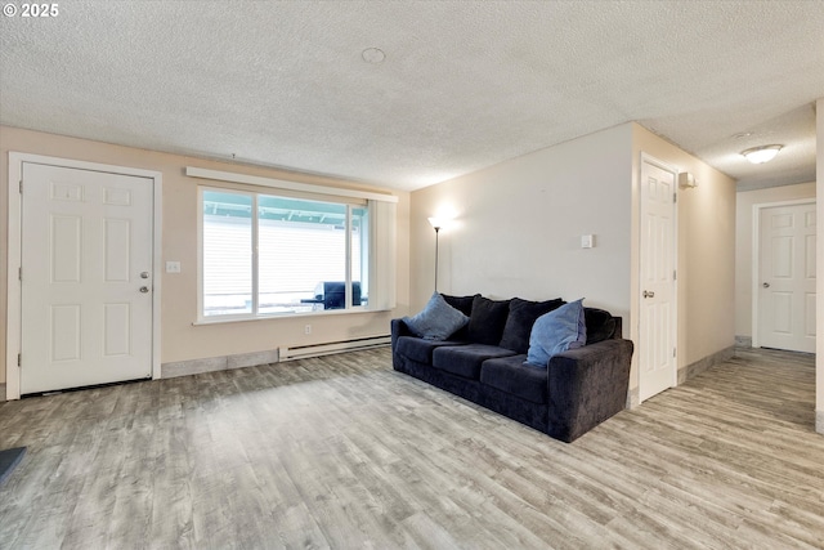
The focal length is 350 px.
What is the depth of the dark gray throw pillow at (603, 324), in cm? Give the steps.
Endpoints: (585, 323), (622, 323)
Actual size ≈ 30.2 cm
Size in the image = 622 - 585 = 37 px
Depth = focal length × actual size / size in the image = 350 × 30.2 / 37 = 285.7 cm
